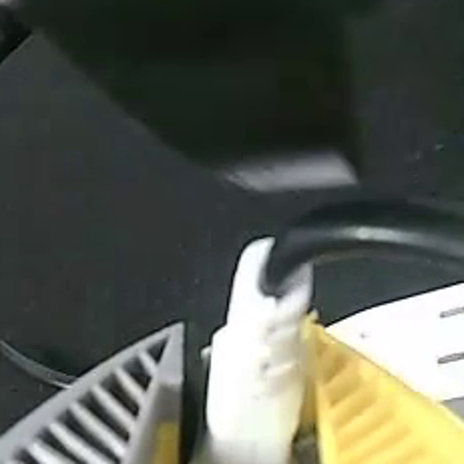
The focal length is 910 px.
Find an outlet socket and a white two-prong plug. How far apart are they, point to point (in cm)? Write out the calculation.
Outlet socket: pixel (448, 352), depth ≈ 20.0 cm
White two-prong plug: pixel (254, 426), depth ≈ 10.5 cm
Offset in the image plane ≈ 4.3 cm
Depth offset = 20.0 - 10.5 = 9.5 cm
Distance = √(offset in the image plane² + depth offset²) = √(4.3² + 9.5²) = 10.4 cm
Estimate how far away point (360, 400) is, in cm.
10.9
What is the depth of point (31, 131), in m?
0.40
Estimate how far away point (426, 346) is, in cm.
20.4
